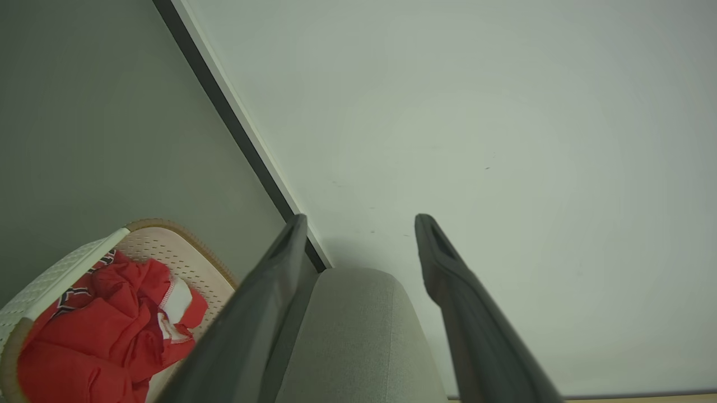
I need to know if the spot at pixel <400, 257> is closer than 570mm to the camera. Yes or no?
no

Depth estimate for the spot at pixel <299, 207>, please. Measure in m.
0.760m

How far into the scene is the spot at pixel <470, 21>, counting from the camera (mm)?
489mm

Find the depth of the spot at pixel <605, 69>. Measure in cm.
49.7cm

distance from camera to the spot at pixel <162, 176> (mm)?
521mm

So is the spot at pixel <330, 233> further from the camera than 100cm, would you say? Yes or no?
no

